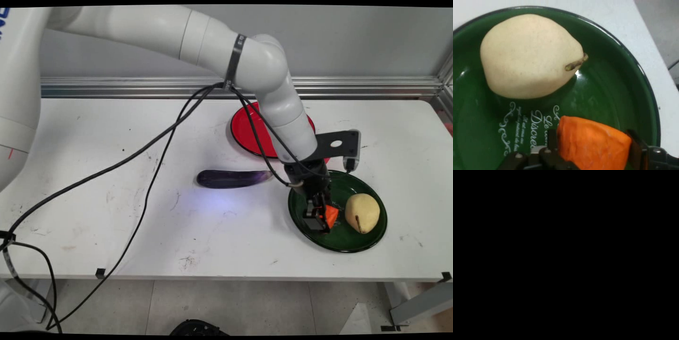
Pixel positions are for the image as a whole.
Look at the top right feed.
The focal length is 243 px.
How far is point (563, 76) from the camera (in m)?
0.213
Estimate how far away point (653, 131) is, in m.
0.222
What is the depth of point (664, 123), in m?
0.258
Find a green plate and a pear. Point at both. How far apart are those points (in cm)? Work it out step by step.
Green plate: at (453, 134), depth ≈ 24.0 cm
Pear: at (528, 56), depth ≈ 20.0 cm
Difference in the image plane ≈ 10.3 cm
Depth difference = 24.0 - 20.0 = 4.0 cm
Total distance = √(difference in the image plane² + depth difference²) = √(10.3² + 4.0²) = 11.0 cm
